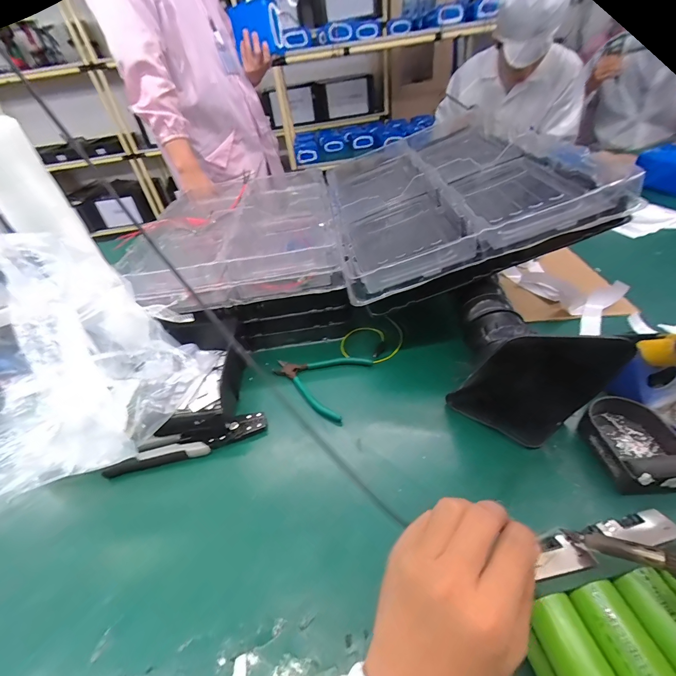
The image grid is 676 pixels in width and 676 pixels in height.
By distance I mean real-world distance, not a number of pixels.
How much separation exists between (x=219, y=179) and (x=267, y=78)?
4.489ft

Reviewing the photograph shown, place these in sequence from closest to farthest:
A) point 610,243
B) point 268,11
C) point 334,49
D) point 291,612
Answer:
point 291,612
point 610,243
point 268,11
point 334,49

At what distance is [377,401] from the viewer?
0.476 meters

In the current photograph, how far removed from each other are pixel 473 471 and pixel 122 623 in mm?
375

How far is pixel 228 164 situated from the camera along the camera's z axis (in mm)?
1087

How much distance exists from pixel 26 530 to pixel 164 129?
0.952 meters

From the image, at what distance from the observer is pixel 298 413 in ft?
1.504

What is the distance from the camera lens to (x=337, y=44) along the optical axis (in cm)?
137.6

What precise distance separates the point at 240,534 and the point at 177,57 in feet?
3.816

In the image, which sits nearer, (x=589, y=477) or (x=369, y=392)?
(x=589, y=477)

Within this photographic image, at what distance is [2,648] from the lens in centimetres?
29.7

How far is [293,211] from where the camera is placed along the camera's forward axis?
654mm

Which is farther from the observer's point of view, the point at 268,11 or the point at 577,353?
the point at 268,11

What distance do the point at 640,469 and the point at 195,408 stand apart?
1.642 ft

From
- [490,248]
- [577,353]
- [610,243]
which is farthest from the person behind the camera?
[610,243]

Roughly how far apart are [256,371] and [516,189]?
1.560 feet

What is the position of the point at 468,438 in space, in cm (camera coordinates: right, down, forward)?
(16.1, 12.4, 41.4)

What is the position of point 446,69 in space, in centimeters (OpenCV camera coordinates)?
(60.8, -150.4, 188.1)

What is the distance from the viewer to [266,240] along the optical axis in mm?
625

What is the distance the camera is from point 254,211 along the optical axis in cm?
66.8

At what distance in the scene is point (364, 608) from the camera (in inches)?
11.40

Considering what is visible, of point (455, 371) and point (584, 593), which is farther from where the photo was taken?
point (455, 371)

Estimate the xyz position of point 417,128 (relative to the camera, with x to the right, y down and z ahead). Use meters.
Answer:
(0.416, -1.101, 1.764)
